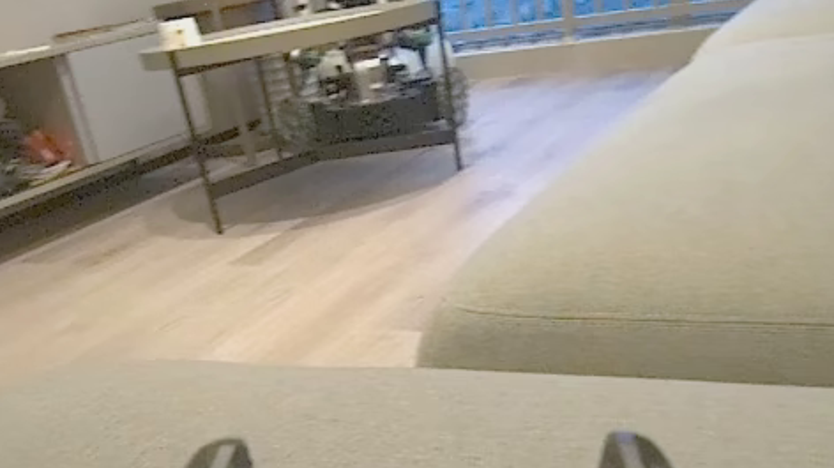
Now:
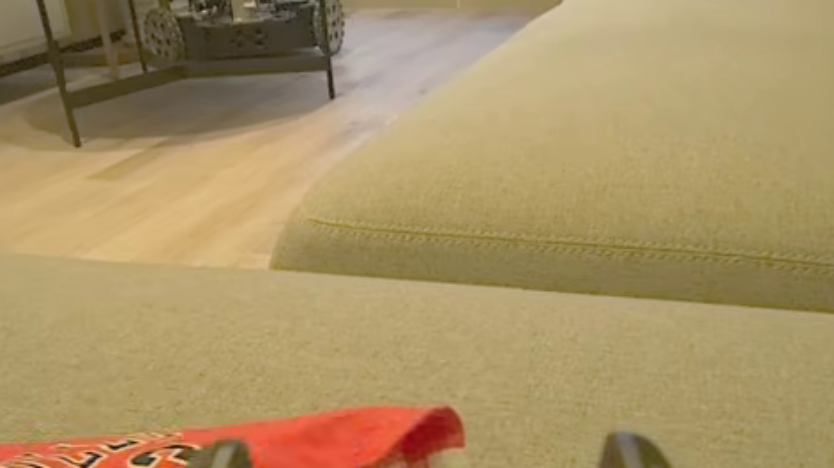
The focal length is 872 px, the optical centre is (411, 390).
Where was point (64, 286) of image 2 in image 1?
[225, 399]
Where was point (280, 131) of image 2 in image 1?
[411, 206]
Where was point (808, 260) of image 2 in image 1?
out of view
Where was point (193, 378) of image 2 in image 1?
out of view
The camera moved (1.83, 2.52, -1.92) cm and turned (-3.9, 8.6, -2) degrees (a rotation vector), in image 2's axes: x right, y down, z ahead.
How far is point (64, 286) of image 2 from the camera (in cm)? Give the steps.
In image 1: (225, 399)
Lens distortion: small
Without the rotation = (225, 399) rotated by (3.9, -8.6, 2) degrees = (83, 329)
Shift in y = 329 - 286 = 43 px
Pixels from centre = 329 - 390 = -61 px
Depth = (focal length · move down - pixels from centre · move ahead) / shift = (872 · 2.52 - (-61) · (-1.92)) / 43 = (2197.44 - 117.12) / 43 = 2080.32 / 43 = 48.4 cm
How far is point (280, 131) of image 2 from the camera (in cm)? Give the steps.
In image 1: (411, 206)
Lens distortion: small
Without the rotation = (411, 206) rotated by (3.9, -8.6, 2) degrees = (286, 138)
Shift in y = 138 - 131 = 7 px, too small to triangulate
Depth ≈ 220.4 cm
